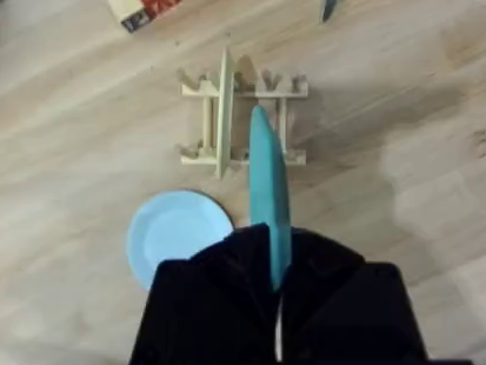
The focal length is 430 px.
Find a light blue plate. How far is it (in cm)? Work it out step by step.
Location: (180, 223)
Opposite edges: (129, 258), (213, 201)
Apparent span = √((213 - 129)² + (258 - 201)²) = 102 px
Real span ≈ 10.7 cm
Depth = focal length · real span / apparent span = 430 · 10.7 / 102 = 45.1 cm
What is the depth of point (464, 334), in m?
0.440
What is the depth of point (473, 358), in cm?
44.1
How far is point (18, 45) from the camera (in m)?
0.456
